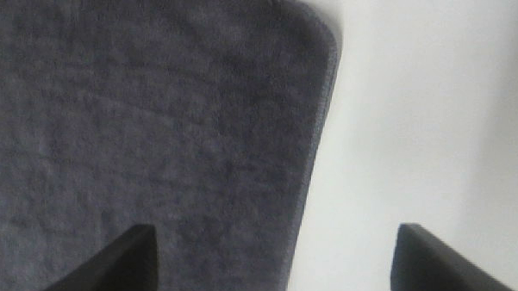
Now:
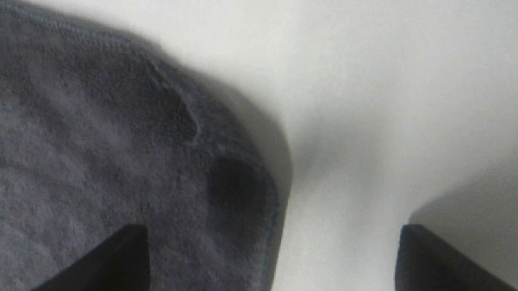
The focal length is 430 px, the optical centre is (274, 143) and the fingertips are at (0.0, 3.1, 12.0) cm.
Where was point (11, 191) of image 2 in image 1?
[145, 83]
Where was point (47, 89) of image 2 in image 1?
[189, 11]
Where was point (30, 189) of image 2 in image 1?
[162, 80]
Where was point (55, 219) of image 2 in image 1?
[180, 98]
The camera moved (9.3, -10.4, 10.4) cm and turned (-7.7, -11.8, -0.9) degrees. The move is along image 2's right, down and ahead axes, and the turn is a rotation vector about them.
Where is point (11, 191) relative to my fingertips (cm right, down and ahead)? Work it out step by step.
Match in image 1: (145, 83)
Lens distortion: small
With the camera's turn undone = (145, 83) rotated by (7.7, 11.8, 0.9) degrees = (236, 25)
Shift in x = 236 − 11 = 225 px
Pixels from centre = 236 − 274 = -38 px
Depth = (focal length × move right − pixels from centre × move ahead) ÷ shift = (430 × 9.3 − (-38) × 10.4) ÷ 225 = (3999 − (-395.2)) ÷ 225 = 4394.2 ÷ 225 = 19.5 cm
Right of the camera ≈ -11.7 cm
Down from the camera ≈ 2.2 cm
From the fingertips = (right, down, depth) − fingertips = (-11.7, 2.2, 19.5) − (0.0, 3.1, 12.0) = (-11.7, -0.9, 7.5) cm
Is that point where the fingertips would close? no
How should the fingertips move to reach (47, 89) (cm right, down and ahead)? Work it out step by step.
Match in image 1: (189, 11)
Lens distortion: small
With the camera's turn undone = (189, 11) rotated by (7.7, 11.8, 0.9) degrees = (279, -53)
Shift in x = 279 − 47 = 232 px
Pixels from centre = 279 − 274 = 5 px
Depth = (focal length × move right − pixels from centre × move ahead) ÷ shift = (430 × 9.3 − 5 × 10.4) ÷ 232 = (3999 − 52) ÷ 232 = 3947 ÷ 232 = 17.0 cm
Right of the camera ≈ -8.8 cm
Down from the camera ≈ -2.1 cm
From the fingertips = (right, down, depth) − fingertips = (-8.8, -2.1, 17.0) − (0.0, 3.1, 12.0) = (-8.8, -5.2, 5.0) cm
Is that point where the fingertips would close? no
